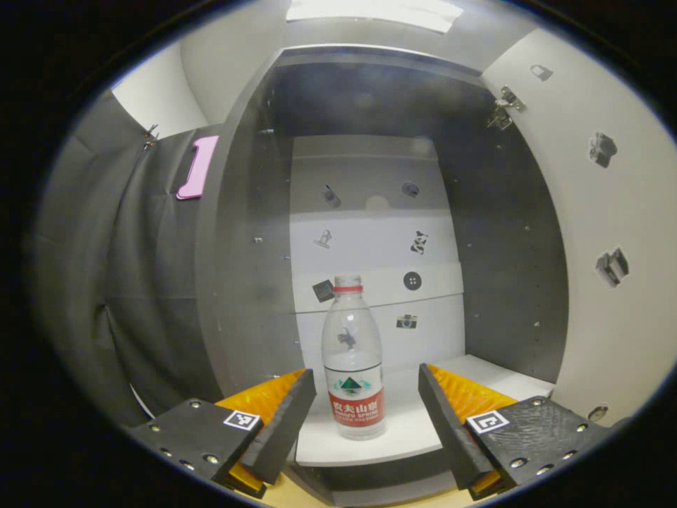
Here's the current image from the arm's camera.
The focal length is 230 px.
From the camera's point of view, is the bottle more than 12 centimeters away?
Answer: yes
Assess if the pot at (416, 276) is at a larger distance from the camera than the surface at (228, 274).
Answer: pot not visible
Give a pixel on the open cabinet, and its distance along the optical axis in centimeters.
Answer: (250, 269), 21.8 centimeters
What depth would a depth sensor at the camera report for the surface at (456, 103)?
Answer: around 33.4 centimeters
